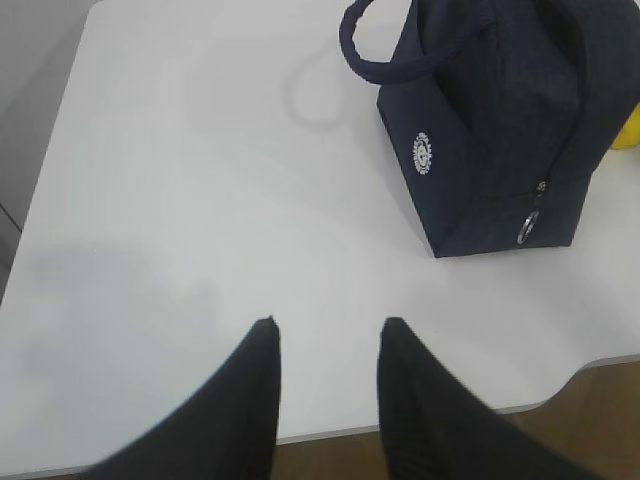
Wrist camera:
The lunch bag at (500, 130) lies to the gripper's right.
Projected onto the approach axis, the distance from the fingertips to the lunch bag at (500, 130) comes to 0.227 m.
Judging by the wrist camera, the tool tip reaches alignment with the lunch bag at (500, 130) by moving up.
